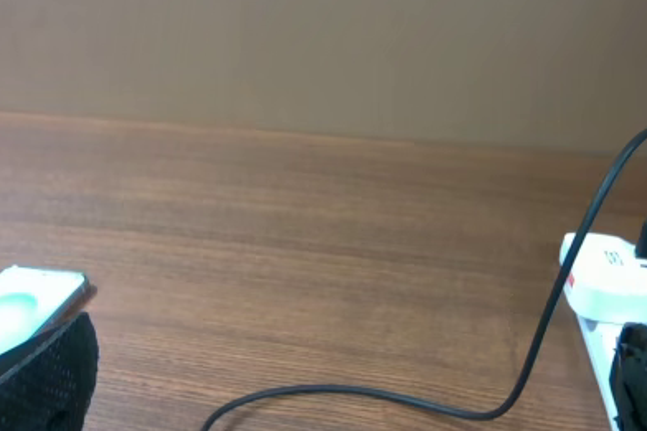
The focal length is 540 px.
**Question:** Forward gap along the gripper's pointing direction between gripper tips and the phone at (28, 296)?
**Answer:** 21.8 centimeters

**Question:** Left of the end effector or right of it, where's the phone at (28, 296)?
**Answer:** left

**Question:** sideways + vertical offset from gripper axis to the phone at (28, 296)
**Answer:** 22.7 centimeters left, then 17.1 centimeters down

